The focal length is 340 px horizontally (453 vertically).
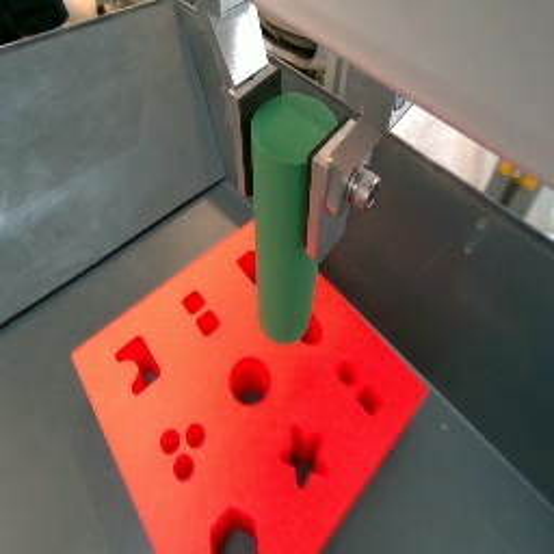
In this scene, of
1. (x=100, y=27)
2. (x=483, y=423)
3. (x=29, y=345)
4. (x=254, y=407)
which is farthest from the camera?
(x=100, y=27)

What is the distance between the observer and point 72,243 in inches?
15.95

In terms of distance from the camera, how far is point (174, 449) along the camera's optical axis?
0.913 ft

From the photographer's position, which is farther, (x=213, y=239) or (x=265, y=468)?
(x=213, y=239)

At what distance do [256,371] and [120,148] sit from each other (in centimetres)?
29.2

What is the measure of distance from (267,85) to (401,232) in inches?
9.82

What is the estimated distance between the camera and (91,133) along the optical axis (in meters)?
0.42

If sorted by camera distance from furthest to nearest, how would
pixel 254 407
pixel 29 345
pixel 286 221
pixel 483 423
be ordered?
pixel 29 345, pixel 483 423, pixel 254 407, pixel 286 221

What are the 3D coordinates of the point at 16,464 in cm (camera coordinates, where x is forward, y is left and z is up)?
(30.0, 22.8, -12.6)

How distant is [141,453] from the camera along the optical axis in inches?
10.24

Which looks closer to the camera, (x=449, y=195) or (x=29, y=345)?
(x=449, y=195)

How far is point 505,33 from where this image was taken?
0.189ft

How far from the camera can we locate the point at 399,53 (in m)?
0.07

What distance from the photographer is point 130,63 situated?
452mm

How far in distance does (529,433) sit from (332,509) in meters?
0.19

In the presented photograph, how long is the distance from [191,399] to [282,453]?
0.271 ft

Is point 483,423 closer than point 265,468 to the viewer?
No

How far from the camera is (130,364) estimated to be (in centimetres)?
29.8

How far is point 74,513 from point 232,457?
145 mm

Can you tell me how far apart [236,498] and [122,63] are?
427 millimetres

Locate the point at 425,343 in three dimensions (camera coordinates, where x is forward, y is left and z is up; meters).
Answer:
(0.349, -0.160, -0.052)

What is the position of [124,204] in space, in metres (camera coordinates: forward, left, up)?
(0.435, 0.189, 0.070)

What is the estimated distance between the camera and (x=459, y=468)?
1.025 feet
